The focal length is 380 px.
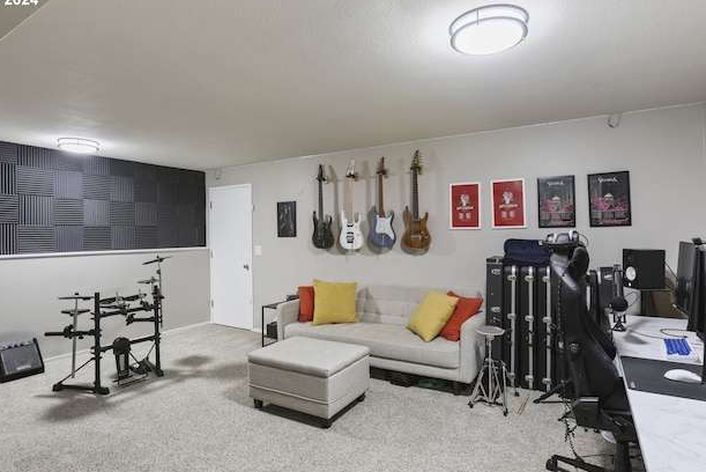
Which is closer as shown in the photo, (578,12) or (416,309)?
(578,12)

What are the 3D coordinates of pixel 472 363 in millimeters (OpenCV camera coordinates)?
(1007, 1081, 3252)

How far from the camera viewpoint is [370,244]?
4612 mm

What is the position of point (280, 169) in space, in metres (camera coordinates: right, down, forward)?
(-1.01, -0.92, 5.32)

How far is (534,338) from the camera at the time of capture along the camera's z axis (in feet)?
10.9

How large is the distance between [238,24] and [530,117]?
8.69 feet

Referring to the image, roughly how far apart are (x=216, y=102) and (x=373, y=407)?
2683 mm

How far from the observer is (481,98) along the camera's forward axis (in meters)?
2.92

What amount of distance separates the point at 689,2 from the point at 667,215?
6.73 ft

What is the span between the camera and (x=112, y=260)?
16.0 feet

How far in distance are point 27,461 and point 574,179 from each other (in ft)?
15.2

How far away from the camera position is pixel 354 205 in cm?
472

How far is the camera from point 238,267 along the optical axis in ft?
19.0

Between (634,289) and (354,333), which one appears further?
(354,333)

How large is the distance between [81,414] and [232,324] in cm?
283

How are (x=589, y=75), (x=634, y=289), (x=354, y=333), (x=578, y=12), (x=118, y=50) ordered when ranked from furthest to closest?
(x=354, y=333) > (x=634, y=289) > (x=589, y=75) > (x=118, y=50) > (x=578, y=12)

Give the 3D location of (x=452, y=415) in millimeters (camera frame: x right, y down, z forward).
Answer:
(761, 1377, 2944)

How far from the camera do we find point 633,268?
2.92 meters

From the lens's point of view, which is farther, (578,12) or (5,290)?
(5,290)

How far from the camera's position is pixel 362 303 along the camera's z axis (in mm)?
4475

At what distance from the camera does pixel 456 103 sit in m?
3.02

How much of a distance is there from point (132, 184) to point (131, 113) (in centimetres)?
235

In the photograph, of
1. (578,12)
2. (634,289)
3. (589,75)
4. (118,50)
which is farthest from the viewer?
(634,289)
